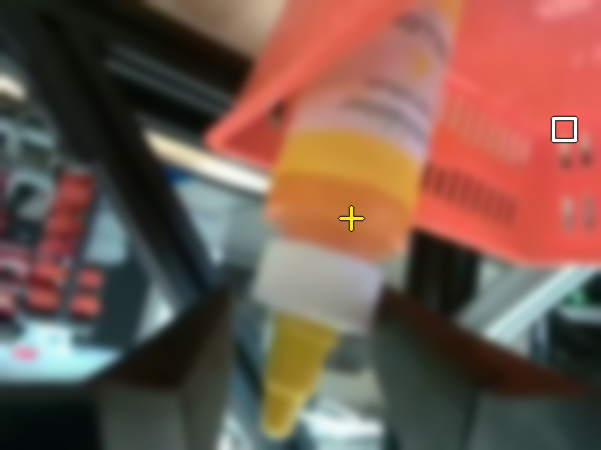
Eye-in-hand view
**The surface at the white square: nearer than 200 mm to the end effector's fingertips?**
yes

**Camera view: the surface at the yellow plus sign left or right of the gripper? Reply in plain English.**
My answer: right.

